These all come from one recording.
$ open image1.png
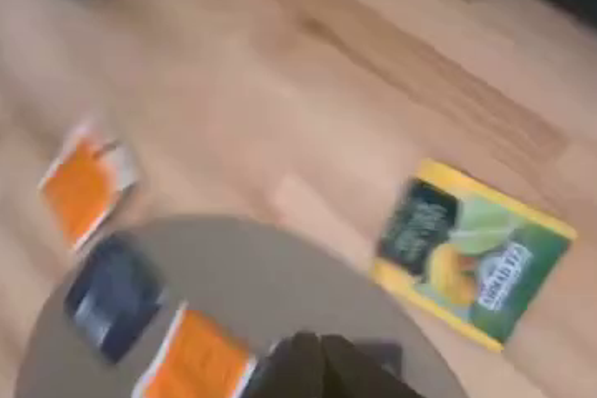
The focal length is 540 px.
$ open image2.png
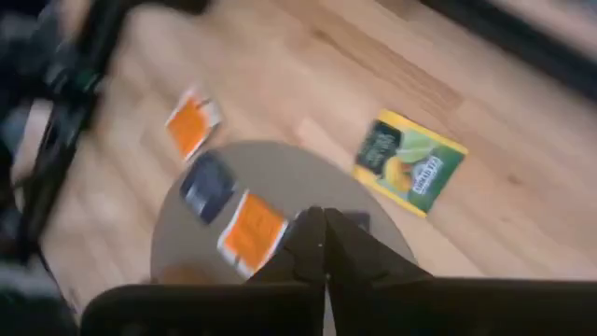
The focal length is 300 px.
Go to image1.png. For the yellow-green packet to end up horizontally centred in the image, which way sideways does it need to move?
Left.
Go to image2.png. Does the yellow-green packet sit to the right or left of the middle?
Right.
